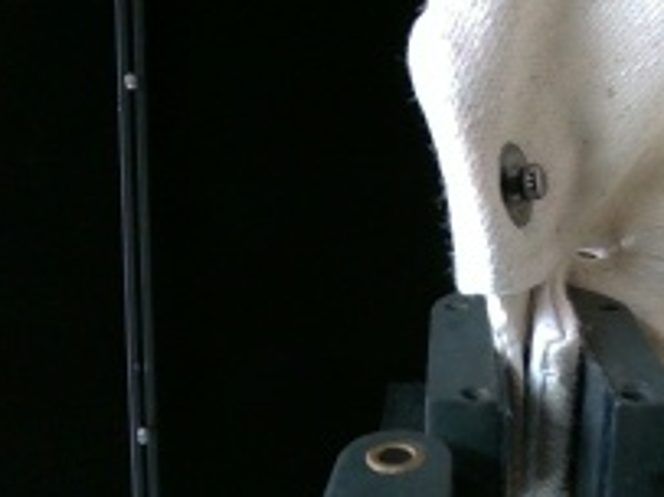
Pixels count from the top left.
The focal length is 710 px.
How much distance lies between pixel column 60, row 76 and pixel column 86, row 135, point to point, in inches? 3.4 in
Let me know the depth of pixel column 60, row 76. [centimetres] 110.1 cm
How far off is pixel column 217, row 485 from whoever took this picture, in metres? 1.176 m
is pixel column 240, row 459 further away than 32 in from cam yes
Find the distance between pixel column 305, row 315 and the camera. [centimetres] 119.3 cm
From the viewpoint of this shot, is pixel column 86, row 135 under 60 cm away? no
